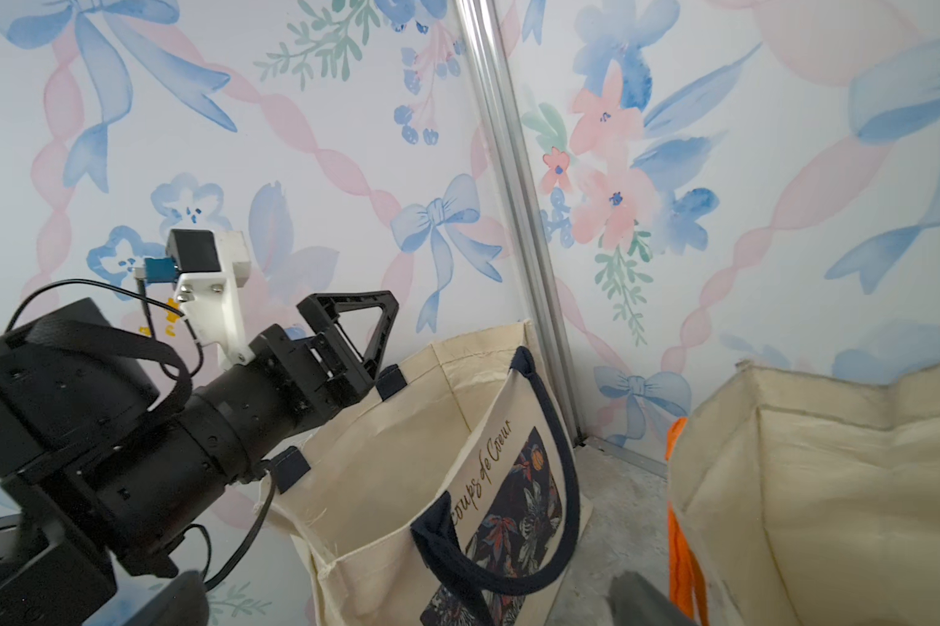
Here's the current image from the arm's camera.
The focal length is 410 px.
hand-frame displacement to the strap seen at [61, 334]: left by 17 cm / up by 1 cm / forward by 11 cm
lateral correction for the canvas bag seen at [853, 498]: right
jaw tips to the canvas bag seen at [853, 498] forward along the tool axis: 14 cm
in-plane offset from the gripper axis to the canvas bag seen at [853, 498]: right by 27 cm / down by 10 cm
